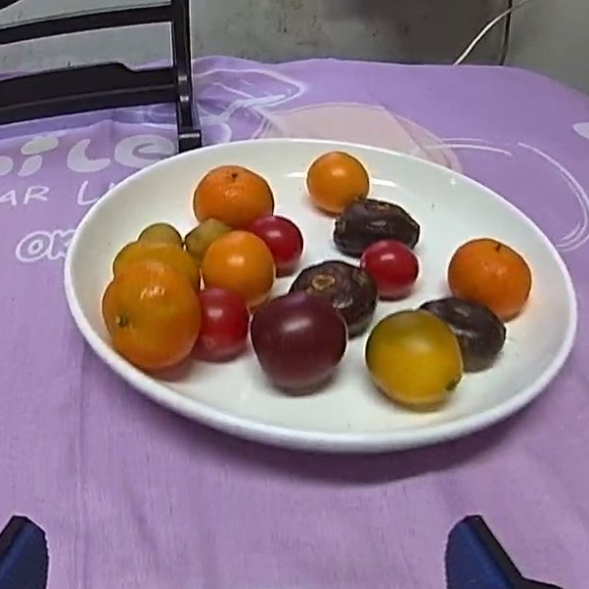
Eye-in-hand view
gripper opening for the dark purple tomato - 3.8 centimetres
viewer distance to the white oval plate - 21.6 centimetres
straight-line distance the dark purple tomato at [298, 341] to the white oval plate at [518, 400] - 9.0 centimetres
